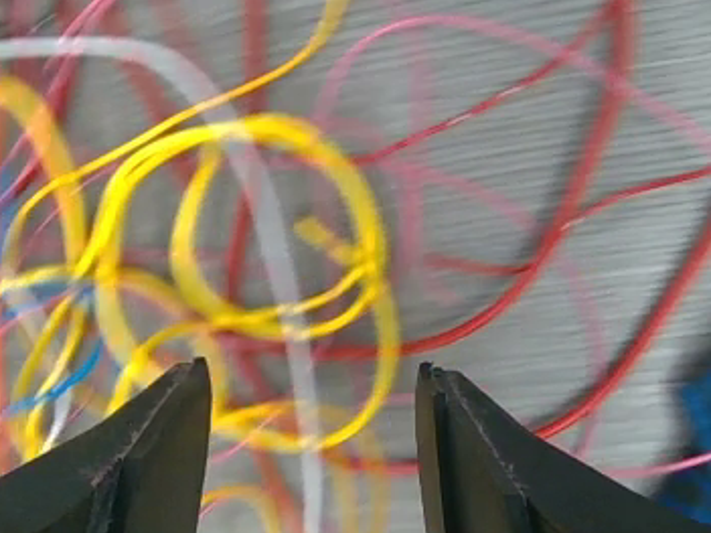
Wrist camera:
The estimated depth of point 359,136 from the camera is 21.7 centimetres.
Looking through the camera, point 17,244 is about 22.7 centimetres away.
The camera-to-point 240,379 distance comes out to 22.3 centimetres.
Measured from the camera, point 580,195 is 21.1 centimetres away.
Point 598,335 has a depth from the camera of 21.2 centimetres.
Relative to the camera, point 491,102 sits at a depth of 21.3 centimetres.
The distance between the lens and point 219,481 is 22.6 centimetres.
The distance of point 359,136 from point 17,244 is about 10.4 centimetres.
